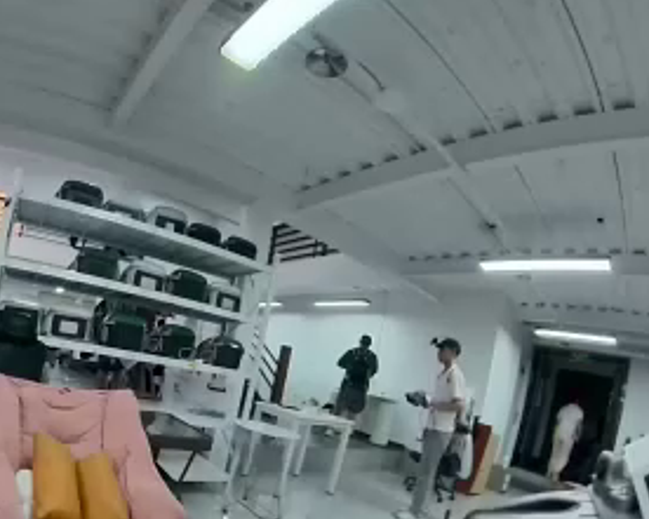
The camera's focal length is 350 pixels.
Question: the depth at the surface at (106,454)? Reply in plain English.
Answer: The distance between the camera and the surface at (106,454) comes out to 3.3 ft.

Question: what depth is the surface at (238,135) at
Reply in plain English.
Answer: The surface at (238,135) is at a depth of 10.1 ft.

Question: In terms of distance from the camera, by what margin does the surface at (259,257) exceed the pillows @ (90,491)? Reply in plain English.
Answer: The depth of the surface at (259,257) minus the depth of the pillows @ (90,491) comes out to 8.7 ft.

